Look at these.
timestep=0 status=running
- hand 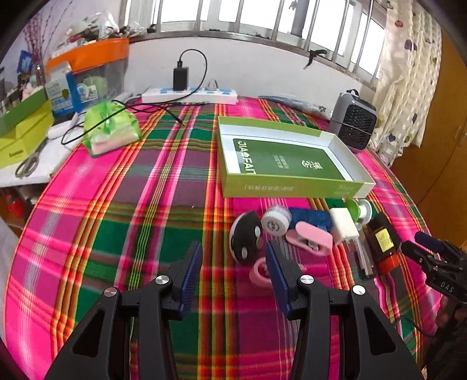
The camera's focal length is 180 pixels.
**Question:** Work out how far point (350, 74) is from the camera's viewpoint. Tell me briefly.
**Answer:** Maybe 52.8 centimeters.

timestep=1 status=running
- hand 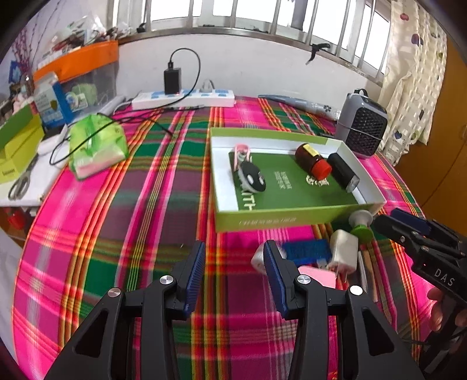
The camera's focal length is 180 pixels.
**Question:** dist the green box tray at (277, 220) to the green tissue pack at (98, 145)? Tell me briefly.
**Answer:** About 25.1 centimeters, straight-line.

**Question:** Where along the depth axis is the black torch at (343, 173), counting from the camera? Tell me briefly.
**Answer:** Around 23.2 centimeters.

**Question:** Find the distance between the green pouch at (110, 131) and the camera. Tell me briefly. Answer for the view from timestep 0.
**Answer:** Roughly 20.7 centimeters from the viewpoint.

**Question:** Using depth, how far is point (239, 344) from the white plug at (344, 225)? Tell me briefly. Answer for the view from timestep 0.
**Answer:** Roughly 15.8 centimeters.

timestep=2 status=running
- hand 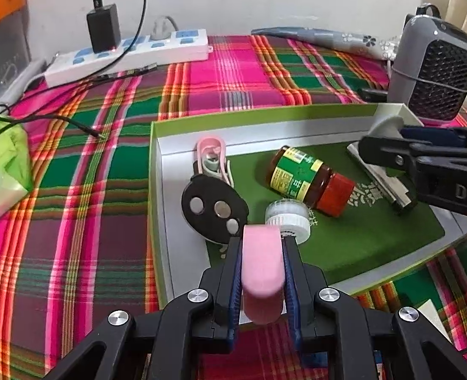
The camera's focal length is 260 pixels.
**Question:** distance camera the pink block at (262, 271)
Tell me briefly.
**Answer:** Estimated at 10.8 centimeters.

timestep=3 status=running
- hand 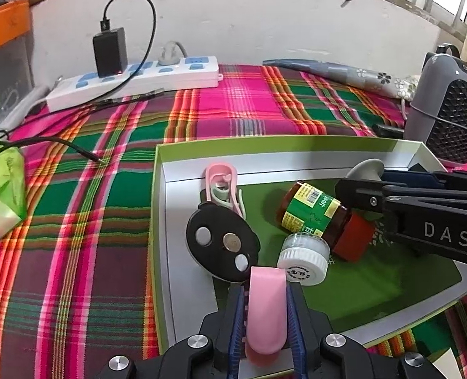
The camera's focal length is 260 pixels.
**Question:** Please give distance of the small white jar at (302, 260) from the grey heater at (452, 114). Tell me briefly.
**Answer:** Roughly 23.7 centimeters in a straight line.

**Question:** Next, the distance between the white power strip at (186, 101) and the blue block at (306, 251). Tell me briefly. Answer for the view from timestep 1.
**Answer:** 39.1 centimeters

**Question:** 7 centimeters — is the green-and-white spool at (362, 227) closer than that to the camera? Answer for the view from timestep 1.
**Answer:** No

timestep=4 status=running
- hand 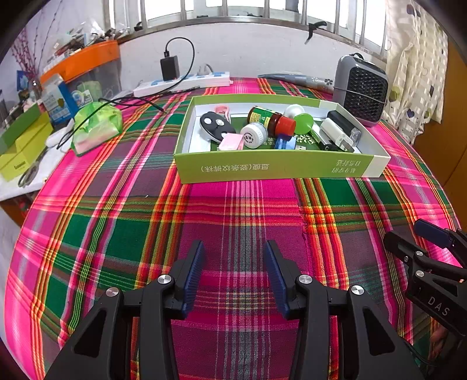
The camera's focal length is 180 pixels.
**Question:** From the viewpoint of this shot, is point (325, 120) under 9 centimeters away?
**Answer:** No

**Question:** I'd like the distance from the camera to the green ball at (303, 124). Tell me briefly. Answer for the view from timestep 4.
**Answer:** It's roughly 20.7 centimeters from the lens.

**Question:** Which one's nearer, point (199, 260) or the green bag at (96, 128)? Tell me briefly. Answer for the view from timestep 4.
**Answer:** Point (199, 260) is the nearer one.

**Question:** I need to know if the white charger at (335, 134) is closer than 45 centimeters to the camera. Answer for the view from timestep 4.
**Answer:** Yes

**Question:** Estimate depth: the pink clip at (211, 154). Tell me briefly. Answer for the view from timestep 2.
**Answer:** Around 18.7 centimeters.

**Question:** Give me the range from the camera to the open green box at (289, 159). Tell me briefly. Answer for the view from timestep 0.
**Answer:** About 27.0 centimeters.

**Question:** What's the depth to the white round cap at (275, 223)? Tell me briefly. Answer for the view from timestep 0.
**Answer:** Around 16.2 centimeters.

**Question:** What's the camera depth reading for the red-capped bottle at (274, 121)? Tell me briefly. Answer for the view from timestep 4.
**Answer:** It's 19.1 centimeters away.

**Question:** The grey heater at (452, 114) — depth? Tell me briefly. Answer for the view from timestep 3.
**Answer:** The grey heater at (452, 114) sits about 19.1 centimeters away.

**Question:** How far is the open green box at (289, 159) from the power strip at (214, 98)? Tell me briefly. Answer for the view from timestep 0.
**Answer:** Roughly 27.3 centimeters in a straight line.

